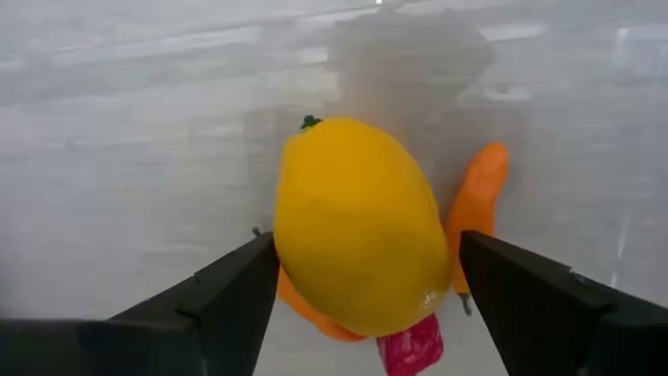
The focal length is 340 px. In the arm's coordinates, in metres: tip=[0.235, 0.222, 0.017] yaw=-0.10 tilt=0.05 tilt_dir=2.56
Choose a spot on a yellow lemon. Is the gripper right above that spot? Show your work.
Yellow lemon: at (359, 226)
Going straight down, the gripper lands at: (368, 250)
Error right in the image ≈ -0.004 m
Error up in the image ≈ 0.016 m
Image right, in the arm's axes = (cos(yaw), sin(yaw)) = (cos(-0.10), sin(-0.10)) = (0.995, -0.100)
Image up, in the arm's axes = (-sin(yaw), cos(yaw)) = (0.100, 0.995)
Move = error right × image right + error up × image up = -0.004 × (0.995, -0.100) + 0.016 × (0.100, 0.995) = (-0.002, 0.016) m
Goal = tip + move = (0.235, 0.222) + (-0.002, 0.016) = (0.233, 0.238) m
Length of the move = √((-0.002)² + 0.016²) = 0.016 m
Lined up (within 0.02 m)? 0.016 < 0.02, so yes
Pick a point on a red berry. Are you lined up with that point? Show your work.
Red berry: at (411, 345)
Going straight down, the gripper lands at: (368, 250)
Error right in the image ≈ 0.017 m
Error up in the image ≈ -0.038 m
Image right, in the arm's axes = (cos(yaw), sin(yaw)) = (cos(-0.10), sin(-0.10)) = (0.995, -0.100)
Image up, in the arm's axes = (-sin(yaw), cos(yaw)) = (0.100, 0.995)
Move = error right × image right + error up × image up = 0.017 × (0.995, -0.100) + (-0.038) × (0.100, 0.995) = (0.013, -0.040) m
Goal = tip + move = (0.235, 0.222) + (0.013, -0.040) = (0.248, 0.182) m
Length of the move = √(0.013² + (-0.040)²) = 0.042 m
Lined up (within 0.02 m)? 0.042 ≥ 0.02, so no
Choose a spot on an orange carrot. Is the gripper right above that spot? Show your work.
Orange carrot: at (475, 209)
Going straight down, the gripper lands at: (368, 250)
Error right in the image ≈ 0.036 m
Error up in the image ≈ 0.011 m
Image right, in the arm's axes = (cos(yaw), sin(yaw)) = (cos(-0.10), sin(-0.10)) = (0.995, -0.100)
Image up, in the arm's axes = (-sin(yaw), cos(yaw)) = (0.100, 0.995)
Move = error right × image right + error up × image up = 0.036 × (0.995, -0.100) + 0.011 × (0.100, 0.995) = (0.037, 0.007) m
Goal = tip + move = (0.235, 0.222) + (0.037, 0.007) = (0.272, 0.229) m
Length of the move = √(0.037² + 0.007²) = 0.038 m
Lined up (within 0.02 m)? 0.038 ≥ 0.02, so no
